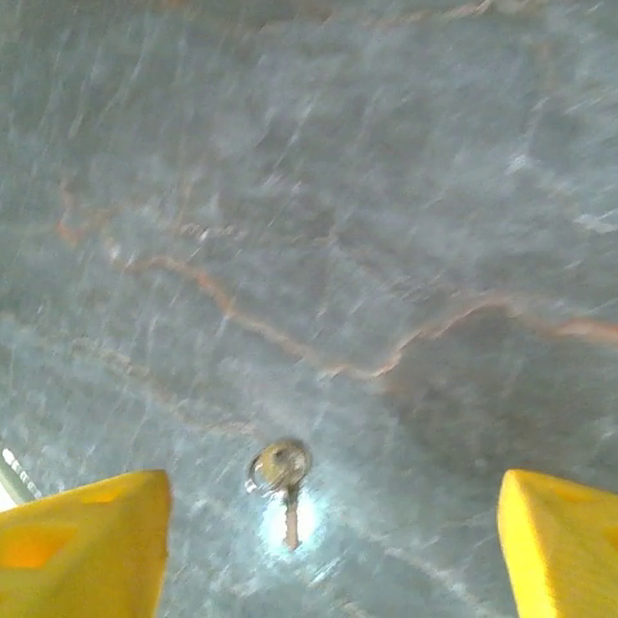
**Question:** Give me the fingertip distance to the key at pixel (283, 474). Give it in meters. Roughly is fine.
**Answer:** Around 0.07 m.

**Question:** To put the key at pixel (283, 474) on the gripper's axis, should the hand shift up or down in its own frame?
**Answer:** Down.

